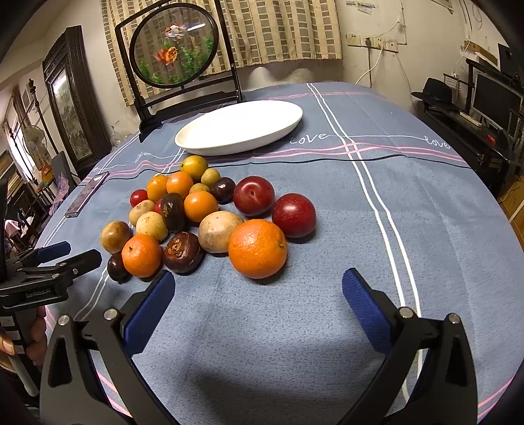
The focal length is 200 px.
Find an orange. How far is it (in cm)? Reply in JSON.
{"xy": [257, 248], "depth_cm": 13.5}
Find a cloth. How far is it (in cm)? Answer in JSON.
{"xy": [237, 350], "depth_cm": 11.7}
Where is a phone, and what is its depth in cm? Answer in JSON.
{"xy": [97, 180], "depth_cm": 39.3}
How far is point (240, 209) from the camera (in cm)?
19.7
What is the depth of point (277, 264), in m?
0.139
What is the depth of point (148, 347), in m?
0.121
